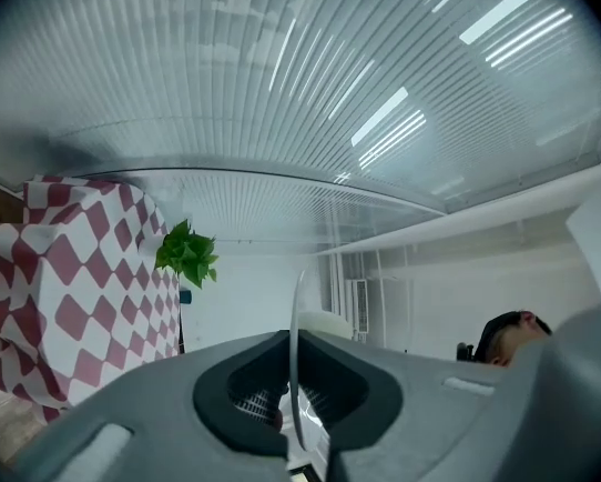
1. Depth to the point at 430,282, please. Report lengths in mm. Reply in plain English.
The estimated depth of the point at 430,282 from the camera is 1898 mm.
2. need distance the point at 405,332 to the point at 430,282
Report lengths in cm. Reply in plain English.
From the point at 405,332 to the point at 430,282 it is 87.6 cm.
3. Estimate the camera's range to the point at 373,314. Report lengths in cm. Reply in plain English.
Along the camera's viewing axis, the point at 373,314 is 269.6 cm out.
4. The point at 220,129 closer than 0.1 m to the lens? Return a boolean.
false
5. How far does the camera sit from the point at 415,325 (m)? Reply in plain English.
The point at 415,325 sits 1.994 m from the camera.
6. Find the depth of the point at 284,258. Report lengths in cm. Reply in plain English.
Along the camera's viewing axis, the point at 284,258 is 272.0 cm out.
